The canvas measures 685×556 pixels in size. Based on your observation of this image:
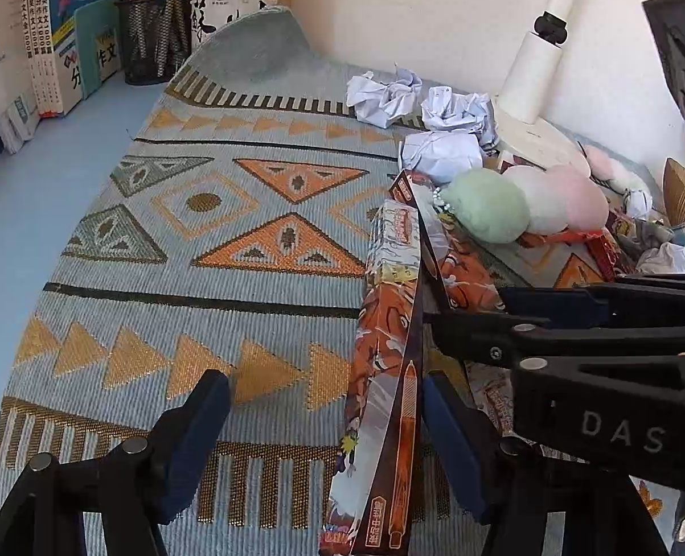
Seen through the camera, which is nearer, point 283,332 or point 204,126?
point 283,332

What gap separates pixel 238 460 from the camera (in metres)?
0.105

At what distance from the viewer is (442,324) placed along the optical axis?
0.133 m

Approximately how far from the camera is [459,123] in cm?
23.1

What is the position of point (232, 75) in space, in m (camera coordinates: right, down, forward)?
(-0.094, -0.178, 0.258)

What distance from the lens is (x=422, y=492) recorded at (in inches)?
4.27

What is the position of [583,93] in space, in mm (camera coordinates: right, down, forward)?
(339, -257, 351)

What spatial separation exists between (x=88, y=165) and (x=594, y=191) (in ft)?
1.098

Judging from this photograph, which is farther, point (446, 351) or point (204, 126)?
point (204, 126)

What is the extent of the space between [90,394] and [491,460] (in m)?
0.137

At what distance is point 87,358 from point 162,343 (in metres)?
0.035

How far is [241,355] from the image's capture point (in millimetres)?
130

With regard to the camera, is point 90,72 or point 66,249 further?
point 90,72

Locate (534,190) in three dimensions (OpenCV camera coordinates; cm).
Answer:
(10.7, -4.8, 17.0)

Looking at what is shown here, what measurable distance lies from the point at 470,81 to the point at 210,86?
0.300 m

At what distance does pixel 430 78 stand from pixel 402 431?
398 millimetres

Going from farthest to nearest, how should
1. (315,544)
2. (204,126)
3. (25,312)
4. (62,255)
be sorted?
(204,126) → (62,255) → (25,312) → (315,544)

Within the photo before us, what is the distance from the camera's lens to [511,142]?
0.891ft

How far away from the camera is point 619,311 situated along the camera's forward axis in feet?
0.367

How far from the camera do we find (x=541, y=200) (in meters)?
0.169

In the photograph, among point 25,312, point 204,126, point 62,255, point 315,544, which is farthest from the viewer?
point 204,126

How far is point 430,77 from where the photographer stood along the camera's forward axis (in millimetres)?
361
